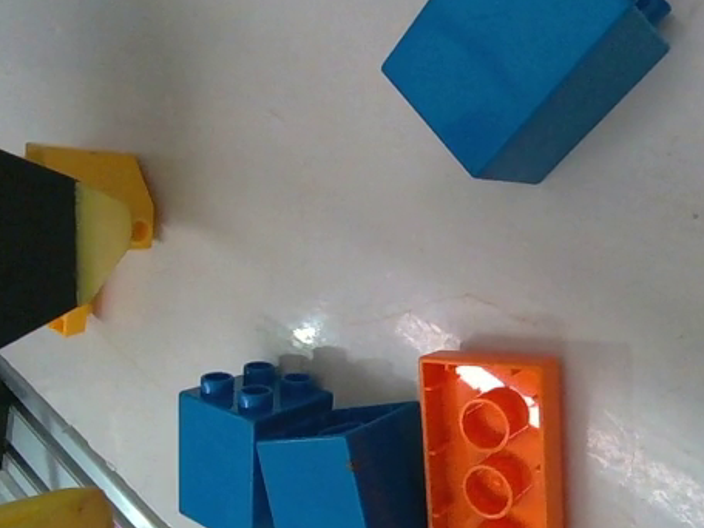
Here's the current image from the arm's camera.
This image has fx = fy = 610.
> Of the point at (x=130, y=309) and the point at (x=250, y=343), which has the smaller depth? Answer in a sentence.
Checking the point at (x=130, y=309) against the point at (x=250, y=343), the one with less depth is the point at (x=250, y=343).
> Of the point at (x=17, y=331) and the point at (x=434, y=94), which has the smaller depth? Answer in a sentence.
Checking the point at (x=17, y=331) against the point at (x=434, y=94), the one with less depth is the point at (x=434, y=94).
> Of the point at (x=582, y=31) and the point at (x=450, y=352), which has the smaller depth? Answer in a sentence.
Checking the point at (x=582, y=31) against the point at (x=450, y=352), the one with less depth is the point at (x=582, y=31).
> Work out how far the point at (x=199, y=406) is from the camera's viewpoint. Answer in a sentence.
By my estimate, the point at (x=199, y=406) is 17.0 cm from the camera.
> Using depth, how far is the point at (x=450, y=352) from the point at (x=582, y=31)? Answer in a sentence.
The distance from the point at (x=450, y=352) to the point at (x=582, y=31) is 7.7 cm.
